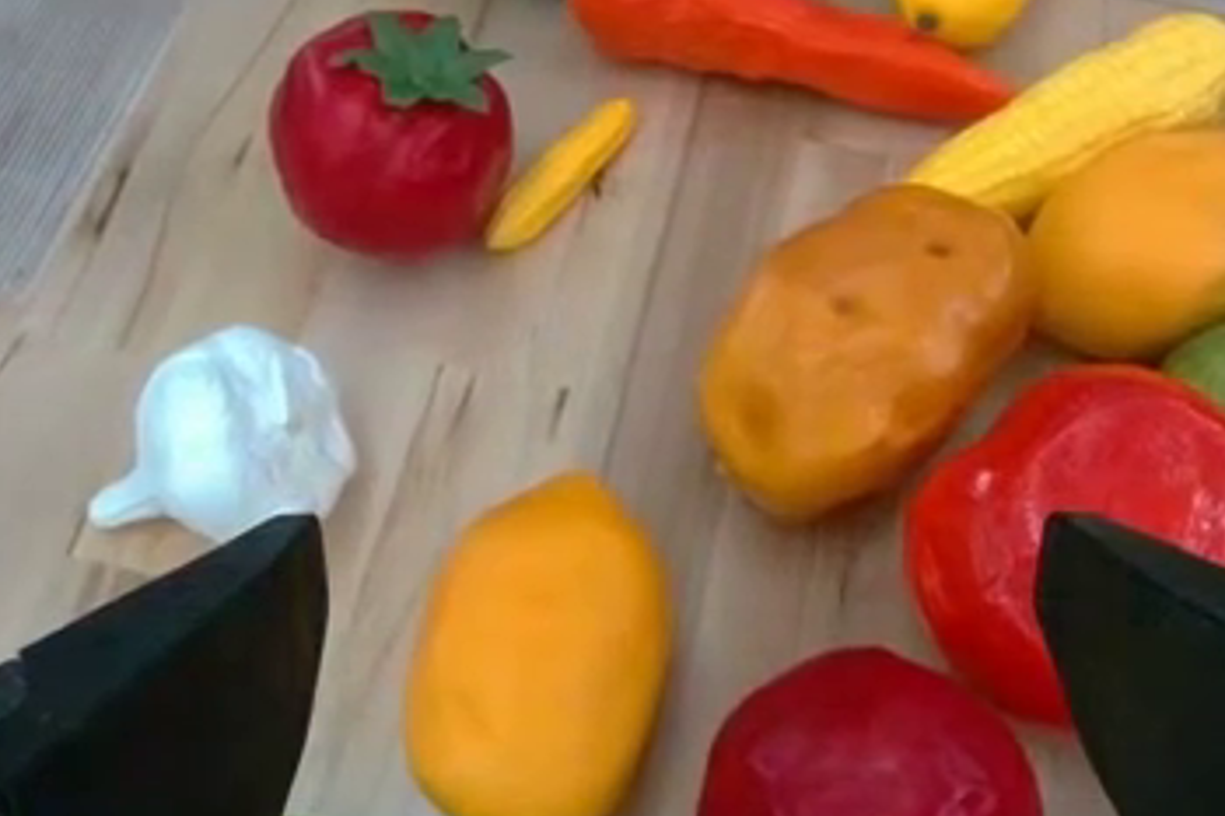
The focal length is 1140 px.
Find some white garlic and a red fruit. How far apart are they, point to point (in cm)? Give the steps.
White garlic: at (243, 457), depth ≈ 26.6 cm
Red fruit: at (393, 113), depth ≈ 29.5 cm
Difference across the image ≈ 9.2 cm
Depth difference = 29.5 − 26.6 = 2.9 cm
Distance = √(difference across the image² + depth difference²) = √(9.2² + 2.9²) = 9.6 cm
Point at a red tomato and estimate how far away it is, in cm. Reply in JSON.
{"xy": [866, 789], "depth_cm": 20.7}
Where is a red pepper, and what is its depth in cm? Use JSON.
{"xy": [1107, 446], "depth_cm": 23.4}
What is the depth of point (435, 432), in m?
0.32
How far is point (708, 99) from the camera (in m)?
0.36
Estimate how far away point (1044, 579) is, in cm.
10.7
